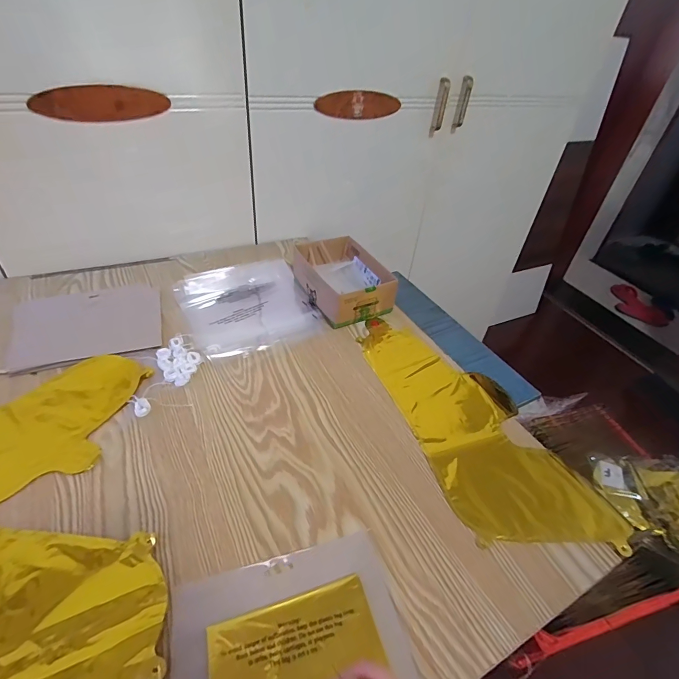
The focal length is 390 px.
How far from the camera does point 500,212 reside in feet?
4.17

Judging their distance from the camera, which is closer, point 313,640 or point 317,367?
point 313,640

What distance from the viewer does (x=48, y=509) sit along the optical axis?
1.319 feet

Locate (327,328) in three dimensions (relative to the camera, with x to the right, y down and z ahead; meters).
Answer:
(-0.020, -0.019, 0.660)

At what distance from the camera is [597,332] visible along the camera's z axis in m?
2.15

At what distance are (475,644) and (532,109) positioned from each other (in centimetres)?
122.4

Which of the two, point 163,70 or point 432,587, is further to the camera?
point 163,70

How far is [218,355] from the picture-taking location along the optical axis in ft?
1.97

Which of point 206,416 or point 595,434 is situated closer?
point 206,416

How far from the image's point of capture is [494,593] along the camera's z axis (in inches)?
14.91

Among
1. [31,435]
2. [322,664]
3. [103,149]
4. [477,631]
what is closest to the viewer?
[322,664]

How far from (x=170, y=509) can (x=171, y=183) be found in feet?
1.86

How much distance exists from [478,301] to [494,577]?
1219 millimetres

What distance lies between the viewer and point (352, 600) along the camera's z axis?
14.04 inches

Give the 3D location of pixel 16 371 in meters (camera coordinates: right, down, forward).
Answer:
(-0.446, 0.044, 0.534)

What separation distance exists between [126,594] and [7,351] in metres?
0.42

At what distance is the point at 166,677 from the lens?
0.31 meters

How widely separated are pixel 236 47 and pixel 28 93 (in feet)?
1.06

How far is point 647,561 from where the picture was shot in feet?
2.05

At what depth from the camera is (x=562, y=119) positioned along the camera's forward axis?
107.3 cm

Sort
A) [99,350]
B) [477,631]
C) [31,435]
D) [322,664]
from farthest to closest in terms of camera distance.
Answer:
[99,350] > [31,435] > [477,631] > [322,664]

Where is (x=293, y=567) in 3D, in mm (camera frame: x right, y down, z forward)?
(-46, 224, 380)

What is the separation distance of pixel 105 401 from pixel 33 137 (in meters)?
0.43
